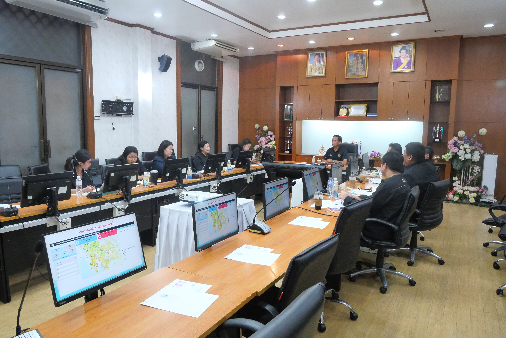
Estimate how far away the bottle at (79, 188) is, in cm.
365.7
